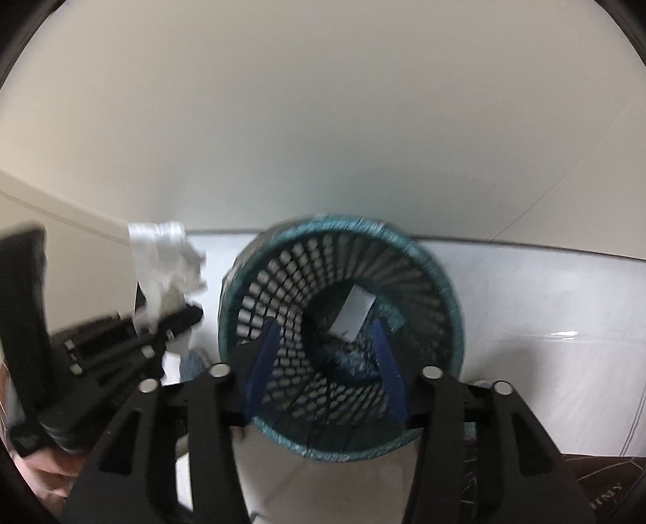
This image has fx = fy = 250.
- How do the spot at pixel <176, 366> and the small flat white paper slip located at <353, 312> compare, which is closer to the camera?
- the small flat white paper slip located at <353, 312>
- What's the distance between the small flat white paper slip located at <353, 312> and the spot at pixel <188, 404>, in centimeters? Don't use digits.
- forty-three centimetres
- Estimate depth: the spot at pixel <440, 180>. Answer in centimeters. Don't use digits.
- twenty-two centimetres
